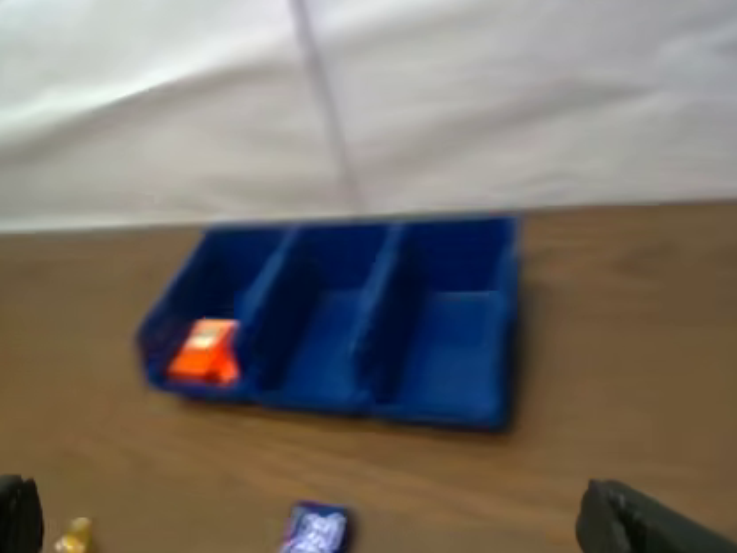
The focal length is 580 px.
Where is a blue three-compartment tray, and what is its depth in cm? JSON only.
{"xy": [372, 303], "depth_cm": 43.2}
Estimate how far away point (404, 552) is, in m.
0.372
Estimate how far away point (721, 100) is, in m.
0.442
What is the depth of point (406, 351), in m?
0.476
